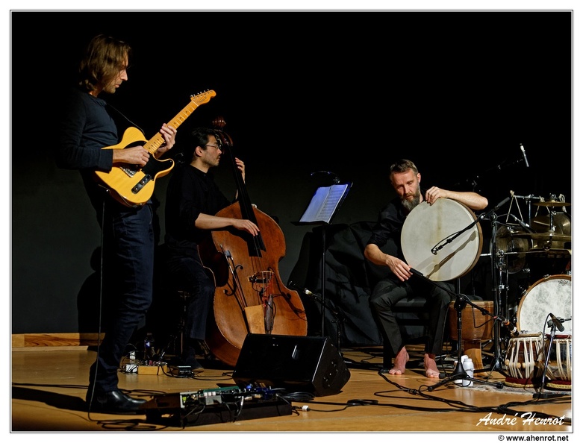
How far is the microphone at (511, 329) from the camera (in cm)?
377.0
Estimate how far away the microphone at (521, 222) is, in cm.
427.7
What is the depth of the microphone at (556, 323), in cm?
345.9
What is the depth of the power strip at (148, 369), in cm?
413.3
